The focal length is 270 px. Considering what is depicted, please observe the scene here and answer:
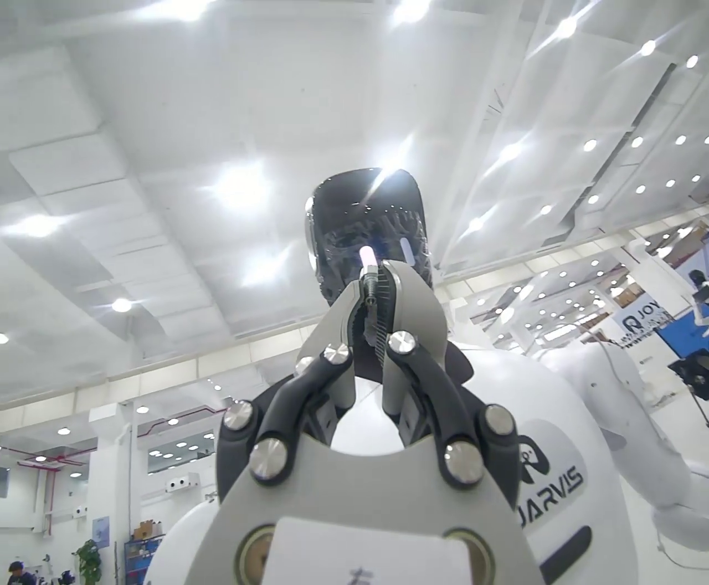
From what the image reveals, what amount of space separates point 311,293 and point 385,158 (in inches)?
100.54

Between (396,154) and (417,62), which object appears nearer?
(417,62)

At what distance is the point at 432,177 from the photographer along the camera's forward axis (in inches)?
159.80

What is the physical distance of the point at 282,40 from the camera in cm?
266.0

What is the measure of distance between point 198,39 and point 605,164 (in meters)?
6.277

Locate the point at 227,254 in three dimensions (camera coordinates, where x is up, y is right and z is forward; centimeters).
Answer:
(35.5, -206.0, 392.6)

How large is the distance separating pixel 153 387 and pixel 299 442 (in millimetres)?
5827

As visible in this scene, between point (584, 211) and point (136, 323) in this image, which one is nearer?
point (136, 323)

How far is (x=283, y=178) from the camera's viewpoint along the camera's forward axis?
3.585 meters

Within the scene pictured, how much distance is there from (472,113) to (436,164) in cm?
75.8

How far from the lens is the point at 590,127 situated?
152.31 inches

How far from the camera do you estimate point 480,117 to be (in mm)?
3515

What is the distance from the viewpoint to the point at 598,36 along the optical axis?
9.919 feet

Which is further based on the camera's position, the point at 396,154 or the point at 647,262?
the point at 647,262

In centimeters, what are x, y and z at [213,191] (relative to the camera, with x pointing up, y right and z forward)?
(110.9, -194.5, 333.0)

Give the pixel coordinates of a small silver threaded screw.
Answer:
[367,293]

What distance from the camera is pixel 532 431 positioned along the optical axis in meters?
0.215

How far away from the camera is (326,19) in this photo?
262.1 cm
